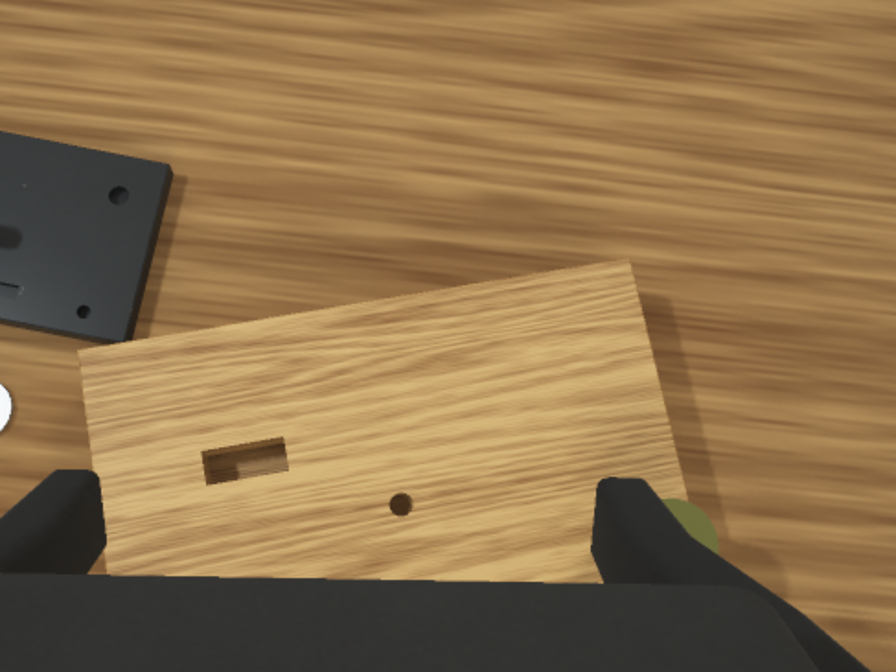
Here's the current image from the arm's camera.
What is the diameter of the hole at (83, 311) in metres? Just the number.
0.005
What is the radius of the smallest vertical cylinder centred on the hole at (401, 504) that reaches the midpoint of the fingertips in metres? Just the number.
0.019
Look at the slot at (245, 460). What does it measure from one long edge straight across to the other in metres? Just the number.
0.011
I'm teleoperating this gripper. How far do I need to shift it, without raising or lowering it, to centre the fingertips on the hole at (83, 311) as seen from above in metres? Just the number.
0.114
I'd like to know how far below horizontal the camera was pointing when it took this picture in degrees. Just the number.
74
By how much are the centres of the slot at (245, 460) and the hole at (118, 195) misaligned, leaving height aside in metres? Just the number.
0.104
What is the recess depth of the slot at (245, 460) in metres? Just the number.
0.013
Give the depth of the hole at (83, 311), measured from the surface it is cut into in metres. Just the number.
0.004
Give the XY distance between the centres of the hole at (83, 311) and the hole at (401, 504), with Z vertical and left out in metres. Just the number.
0.122
